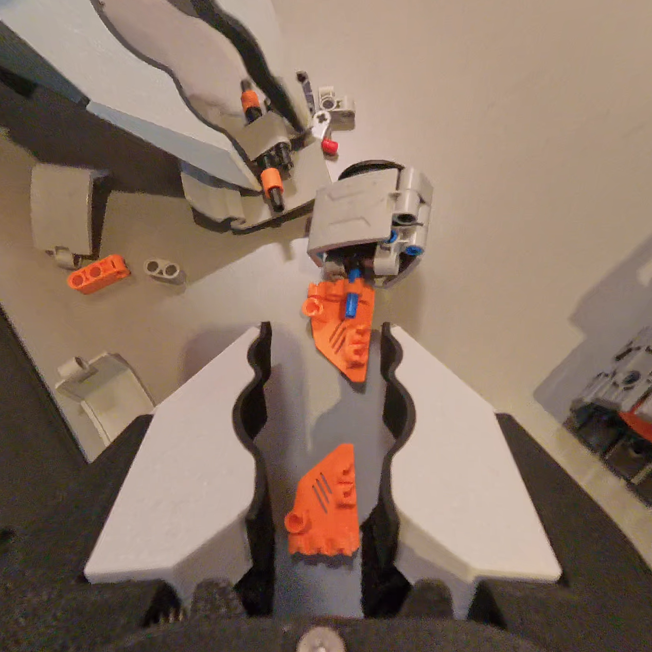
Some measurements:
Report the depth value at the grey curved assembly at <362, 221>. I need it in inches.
5.5
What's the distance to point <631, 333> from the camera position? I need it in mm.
168
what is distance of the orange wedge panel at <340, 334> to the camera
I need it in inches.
6.5
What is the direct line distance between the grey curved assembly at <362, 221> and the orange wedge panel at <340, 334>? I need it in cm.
4.6
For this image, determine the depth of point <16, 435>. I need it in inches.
5.9
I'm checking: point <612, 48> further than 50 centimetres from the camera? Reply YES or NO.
NO
